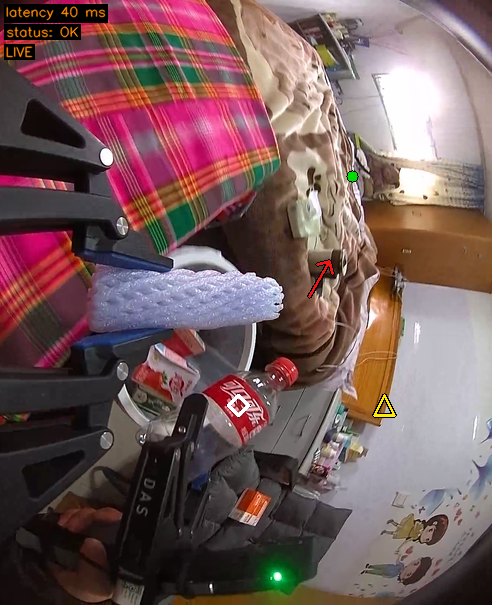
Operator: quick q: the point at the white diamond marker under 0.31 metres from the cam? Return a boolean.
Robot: True
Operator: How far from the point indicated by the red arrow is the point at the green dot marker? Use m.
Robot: The point at the green dot marker and the point indicated by the red arrow sit about 1.076 metres from each other.
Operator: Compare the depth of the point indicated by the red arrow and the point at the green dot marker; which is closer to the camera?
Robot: In the comparison between the point indicated by the red arrow and the point at the green dot marker, the closer to the camera is the point indicated by the red arrow.
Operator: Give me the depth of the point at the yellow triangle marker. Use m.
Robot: Judging by eye, the point at the yellow triangle marker is 0.994 metres from the camera.
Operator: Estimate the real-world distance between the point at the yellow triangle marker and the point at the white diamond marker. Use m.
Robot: Straight-line distance, the point at the yellow triangle marker to the point at the white diamond marker: 1.312 metres.
